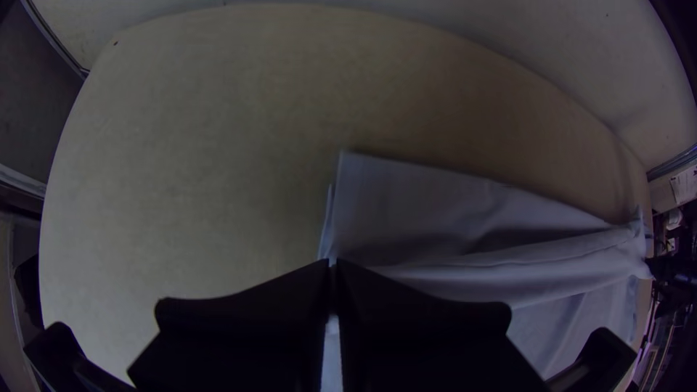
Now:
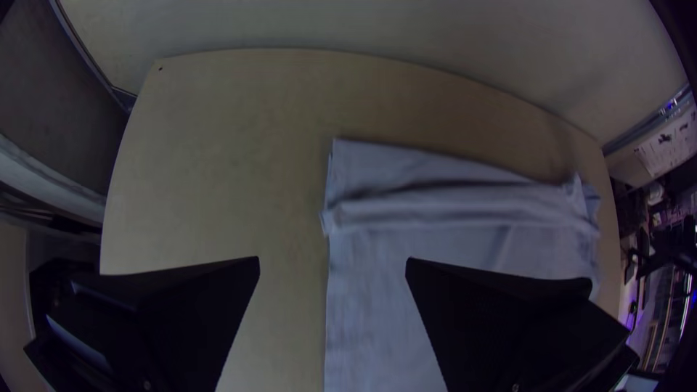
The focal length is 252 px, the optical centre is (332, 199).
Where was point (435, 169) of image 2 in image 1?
[514, 216]
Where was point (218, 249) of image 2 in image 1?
[146, 328]
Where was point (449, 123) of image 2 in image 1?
[525, 134]
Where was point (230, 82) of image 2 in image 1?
[188, 52]
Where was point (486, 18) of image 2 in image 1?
out of view
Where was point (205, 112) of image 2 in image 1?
[145, 99]
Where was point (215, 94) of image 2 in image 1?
[164, 72]
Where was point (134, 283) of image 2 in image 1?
on the gripper
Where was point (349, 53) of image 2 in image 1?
[380, 13]
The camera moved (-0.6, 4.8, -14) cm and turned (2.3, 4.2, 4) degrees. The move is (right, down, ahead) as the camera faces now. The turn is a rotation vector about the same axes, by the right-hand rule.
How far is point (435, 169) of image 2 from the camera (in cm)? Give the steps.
Same point in image 1: (514, 216)
Lens distortion: too large to triangulate
Depth by eye ≈ 30.0 cm
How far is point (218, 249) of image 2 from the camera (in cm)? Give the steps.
Same point in image 1: (146, 328)
Lens distortion: too large to triangulate
Depth by eye ≈ 24.5 cm
